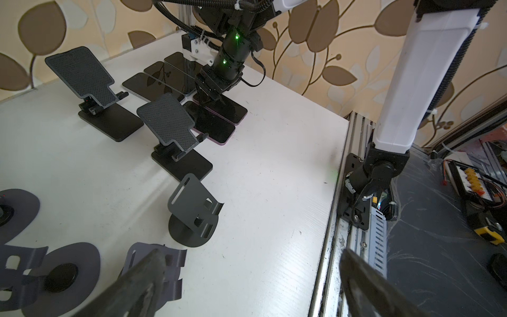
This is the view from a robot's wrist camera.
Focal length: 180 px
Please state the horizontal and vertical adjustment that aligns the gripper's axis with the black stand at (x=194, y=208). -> Left 8.5 cm and down 9.3 cm.
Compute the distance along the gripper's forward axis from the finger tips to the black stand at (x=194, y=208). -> 14.3 cm.
